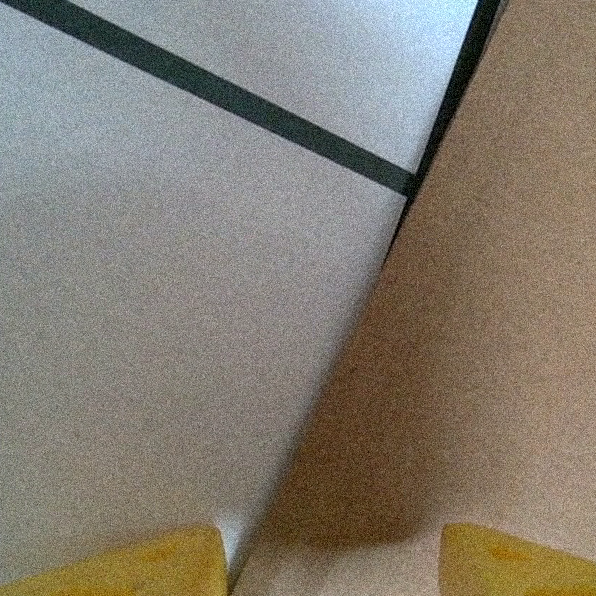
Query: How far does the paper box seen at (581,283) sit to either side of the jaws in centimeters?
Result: 4.9 cm to the right
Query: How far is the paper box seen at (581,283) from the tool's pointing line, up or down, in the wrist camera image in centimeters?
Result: 3.5 cm up
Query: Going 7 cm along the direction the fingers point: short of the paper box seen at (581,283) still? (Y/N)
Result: N
